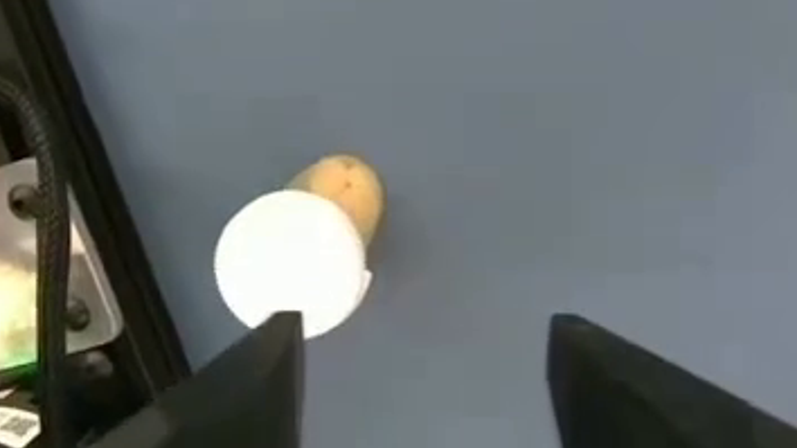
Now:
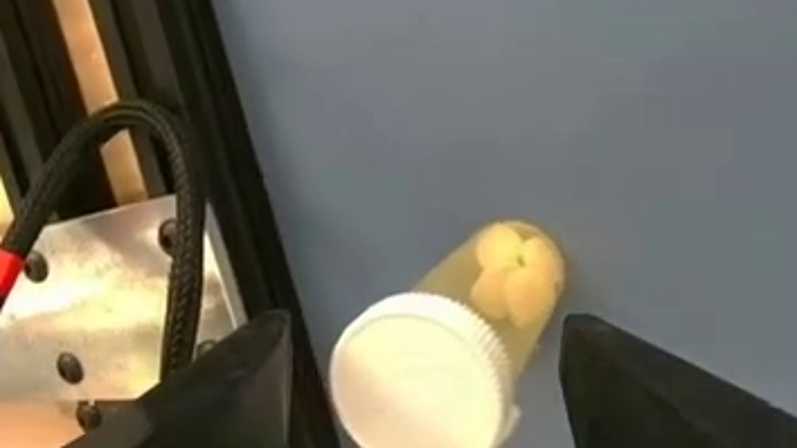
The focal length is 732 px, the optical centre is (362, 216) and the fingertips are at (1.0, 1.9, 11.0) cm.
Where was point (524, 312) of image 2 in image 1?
[359, 214]
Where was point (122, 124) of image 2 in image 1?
out of view
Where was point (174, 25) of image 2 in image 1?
[6, 1]
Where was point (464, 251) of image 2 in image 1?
[297, 183]
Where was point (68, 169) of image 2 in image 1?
out of view
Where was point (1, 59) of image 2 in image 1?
out of view
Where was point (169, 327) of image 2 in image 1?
[41, 288]
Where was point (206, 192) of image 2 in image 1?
[59, 153]
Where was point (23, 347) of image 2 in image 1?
out of view
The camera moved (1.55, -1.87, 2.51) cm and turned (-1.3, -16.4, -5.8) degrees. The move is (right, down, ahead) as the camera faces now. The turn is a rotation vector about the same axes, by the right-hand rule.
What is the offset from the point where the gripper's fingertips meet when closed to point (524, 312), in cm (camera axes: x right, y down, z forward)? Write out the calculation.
Same point in image 1: (359, 214)
Lens distortion: small
With the camera's turn undone = (359, 214) rotated by (1.3, 16.4, 5.8) degrees = (575, 208)
Shift in y = 208 - 312 = -104 px
Pixels from centre = 208 - 216 = -8 px
Depth = (focal length * move down - pixels from centre * move ahead) / shift = (732 * (-1.87) - (-8) * 2.51) / (-104) = (-1368.84 - (-20.08)) / (-104) = -1348.76 / (-104) = 13.0 cm
Right of the camera = (x - centre x) * depth / focal length = (524 - 362) * 13.0 / 732 = 2.9 cm
Down from the camera = (y - centre y) * depth / focal length = (312 - 216) * 13.0 / 732 = 1.7 cm
Offset = (right, down, depth) - fingertips = (2.9, 1.7, 13.0) - (1.0, 1.9, 11.0) = (1.9, -0.2, 2.0) cm
Is that point where the fingertips would close? no
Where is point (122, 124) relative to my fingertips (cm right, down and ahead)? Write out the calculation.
Same point in image 1: out of view, so can't triangulate
Depth by eye ~ 17.3 cm
Right of the camera = (x - centre x) * depth / focal length = (122 - 362) * 17.3 / 732 = -5.7 cm
Down from the camera = (y - centre y) * depth / focal length = (124 - 216) * 17.3 / 732 = -2.2 cm
Offset = (right, down, depth) - fingertips = (-5.7, -2.2, 17.3) - (1.0, 1.9, 11.0) = (-6.7, -4.1, 6.3) cm
Is that point where the fingertips would close? no
